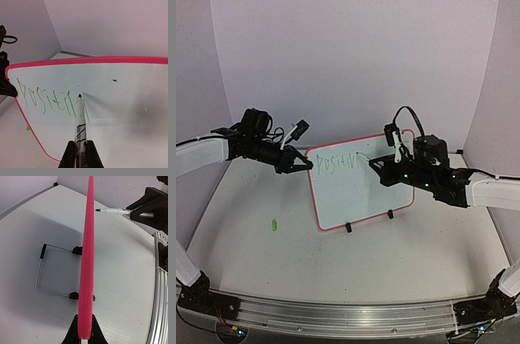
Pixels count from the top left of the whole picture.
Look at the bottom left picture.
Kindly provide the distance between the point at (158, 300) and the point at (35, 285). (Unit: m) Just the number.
0.459

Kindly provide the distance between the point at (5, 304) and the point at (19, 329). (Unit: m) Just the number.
0.077

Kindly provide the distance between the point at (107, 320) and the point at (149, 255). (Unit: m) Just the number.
0.405

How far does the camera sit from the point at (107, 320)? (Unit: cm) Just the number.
32.1

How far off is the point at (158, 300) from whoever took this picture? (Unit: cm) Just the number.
40.3

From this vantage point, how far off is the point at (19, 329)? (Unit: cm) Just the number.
23.7

